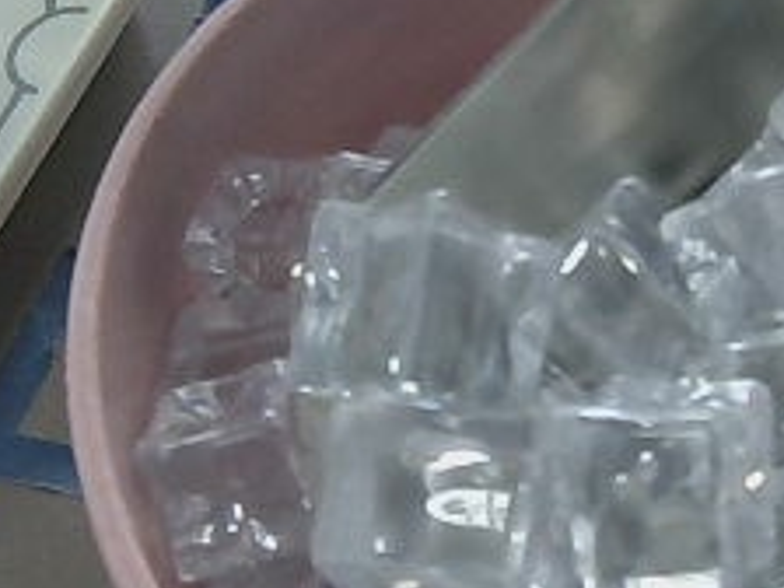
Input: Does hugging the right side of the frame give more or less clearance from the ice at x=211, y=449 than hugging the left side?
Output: More.
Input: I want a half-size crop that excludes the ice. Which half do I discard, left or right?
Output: Left.
